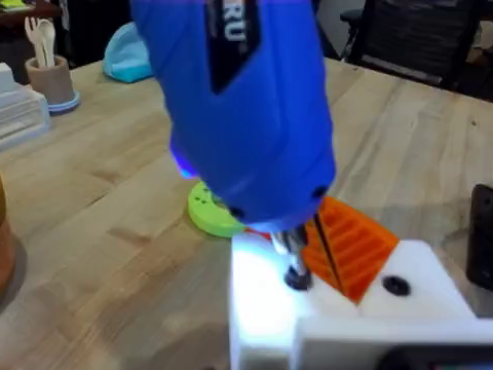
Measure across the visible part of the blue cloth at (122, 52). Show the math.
True size: about 8.7 cm
Opposite edges: (116, 32), (132, 81)
Size in pixels = sqrt((132 - 116)^2 + (81 - 32)^2) = 52 px
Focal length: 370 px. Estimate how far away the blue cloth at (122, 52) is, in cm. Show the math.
Depth = focal length * true size / size in pixels = 370 * 8.7 / 52 = 61.9 cm
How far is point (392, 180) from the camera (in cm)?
52.1
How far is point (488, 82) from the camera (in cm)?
161.1
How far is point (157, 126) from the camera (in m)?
0.575
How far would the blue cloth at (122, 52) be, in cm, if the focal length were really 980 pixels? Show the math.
Depth = focal length * true size / size in pixels = 980 * 8.7 / 52 = 164.0 cm
